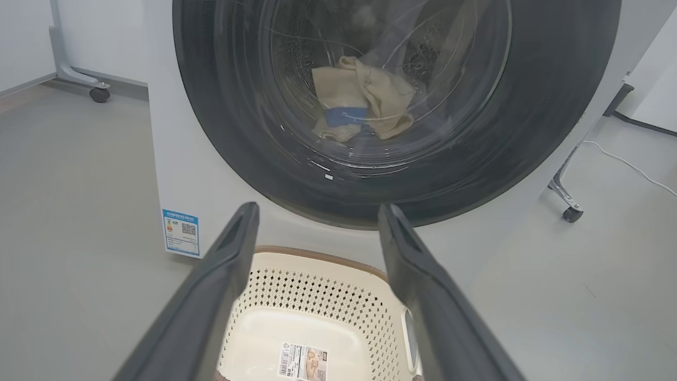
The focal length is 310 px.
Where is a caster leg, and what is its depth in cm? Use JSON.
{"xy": [94, 90], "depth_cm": 113.6}
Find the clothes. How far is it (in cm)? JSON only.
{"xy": [365, 100], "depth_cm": 50.0}
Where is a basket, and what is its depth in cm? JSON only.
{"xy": [318, 289], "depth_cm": 57.2}
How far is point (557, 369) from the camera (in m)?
0.617
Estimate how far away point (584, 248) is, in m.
0.992
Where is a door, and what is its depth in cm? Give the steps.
Pixel: (214, 71)
Endpoints: (183, 86), (598, 86)
Span in the image = 598 - 183 = 415 px
Actual span: about 47.7 cm
Distance = focal length * actual span / span in the image = 310 * 47.7 / 415 = 35.6 cm
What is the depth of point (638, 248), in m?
1.064
